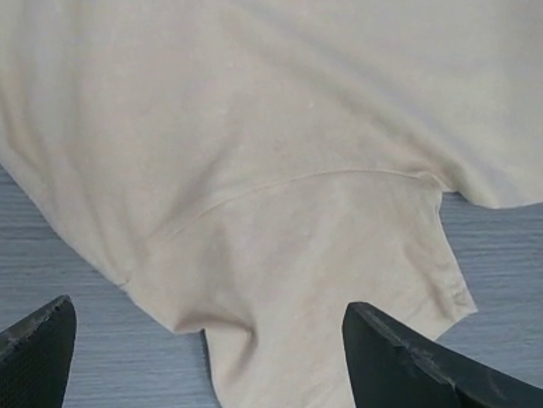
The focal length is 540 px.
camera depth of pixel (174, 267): 314 mm
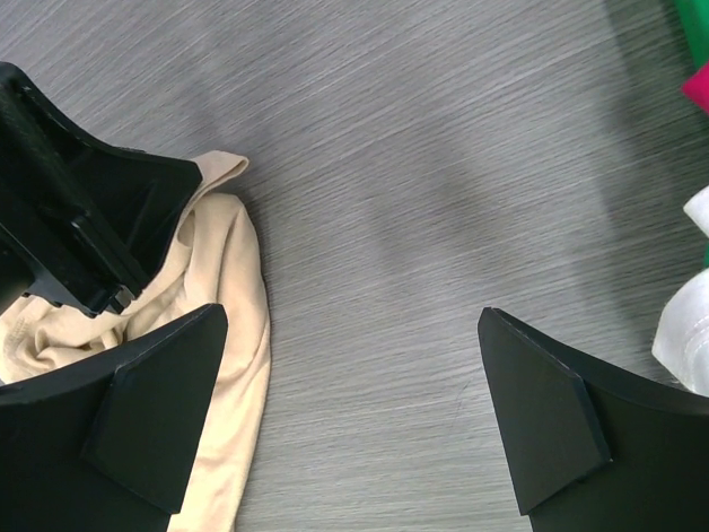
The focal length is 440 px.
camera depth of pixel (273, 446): 342 mm
